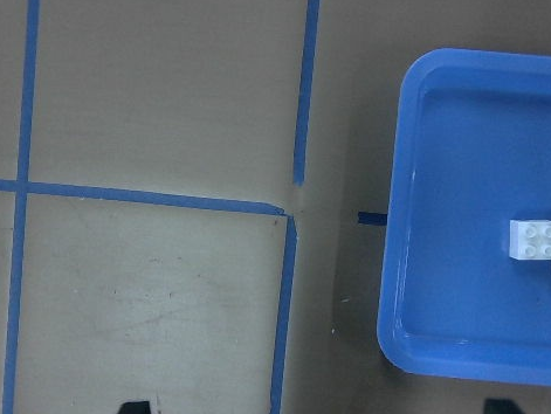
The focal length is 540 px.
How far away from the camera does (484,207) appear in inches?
18.34

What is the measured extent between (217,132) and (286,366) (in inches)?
8.50

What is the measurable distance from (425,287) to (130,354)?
0.27 m

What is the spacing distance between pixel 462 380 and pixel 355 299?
119 mm

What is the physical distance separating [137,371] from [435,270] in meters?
0.28

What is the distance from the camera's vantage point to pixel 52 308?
48.7 centimetres

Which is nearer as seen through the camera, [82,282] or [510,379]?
[510,379]

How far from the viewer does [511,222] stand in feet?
1.51

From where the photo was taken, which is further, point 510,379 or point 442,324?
point 442,324

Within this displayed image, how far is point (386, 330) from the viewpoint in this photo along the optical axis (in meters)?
0.44

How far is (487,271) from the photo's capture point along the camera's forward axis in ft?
1.54

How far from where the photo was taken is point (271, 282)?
0.48 m

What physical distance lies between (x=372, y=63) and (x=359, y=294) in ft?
0.66

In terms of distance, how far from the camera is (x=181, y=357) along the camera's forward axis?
485 millimetres

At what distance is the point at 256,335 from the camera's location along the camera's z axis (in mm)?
481

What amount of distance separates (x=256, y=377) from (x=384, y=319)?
12.8 centimetres

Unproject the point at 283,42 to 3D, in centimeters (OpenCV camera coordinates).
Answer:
(0.7, -14.1, 46.5)

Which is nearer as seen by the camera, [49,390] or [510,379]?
[510,379]

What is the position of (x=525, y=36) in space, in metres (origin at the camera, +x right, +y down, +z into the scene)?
(0.213, -0.145, 0.458)

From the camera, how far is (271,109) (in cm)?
46.9

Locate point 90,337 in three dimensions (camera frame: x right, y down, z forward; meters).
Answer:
(-0.166, 0.117, 0.487)
